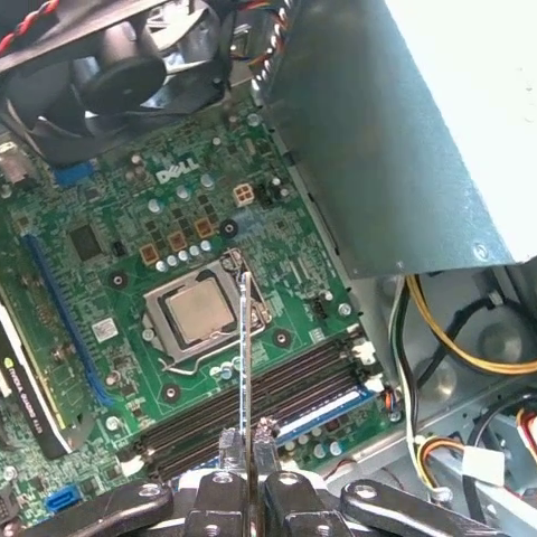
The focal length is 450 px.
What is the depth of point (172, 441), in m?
0.262
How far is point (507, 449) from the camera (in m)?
0.274
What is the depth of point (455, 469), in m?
0.227
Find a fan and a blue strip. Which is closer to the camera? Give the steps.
Fan: at (120, 69), depth ≈ 16.2 cm
Blue strip: at (33, 243), depth ≈ 26.1 cm
Comparison: 16.2 < 26.1
Closer to the camera: fan
